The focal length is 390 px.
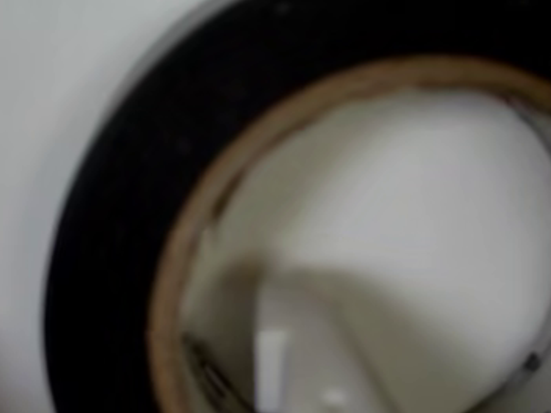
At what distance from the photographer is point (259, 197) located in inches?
4.26

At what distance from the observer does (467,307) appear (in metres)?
0.129

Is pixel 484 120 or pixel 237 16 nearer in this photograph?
pixel 237 16

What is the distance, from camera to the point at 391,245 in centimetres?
12.0

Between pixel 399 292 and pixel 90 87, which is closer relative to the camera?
pixel 90 87

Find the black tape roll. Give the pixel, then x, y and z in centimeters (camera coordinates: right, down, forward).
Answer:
[113,300], at (-3.8, 2.2, 8.5)

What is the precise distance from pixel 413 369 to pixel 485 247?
0.138 ft

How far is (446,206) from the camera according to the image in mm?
121

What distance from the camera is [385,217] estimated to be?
0.386 ft

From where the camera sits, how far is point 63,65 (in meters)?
0.087

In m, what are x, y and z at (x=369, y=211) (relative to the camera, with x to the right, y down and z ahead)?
(0.025, 0.001, 0.116)

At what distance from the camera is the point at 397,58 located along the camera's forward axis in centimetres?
9.3

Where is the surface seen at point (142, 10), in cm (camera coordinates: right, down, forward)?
(-3.3, -4.8, 9.0)

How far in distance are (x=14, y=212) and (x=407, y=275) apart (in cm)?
11.1

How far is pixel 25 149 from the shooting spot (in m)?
0.088

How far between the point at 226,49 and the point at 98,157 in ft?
0.122
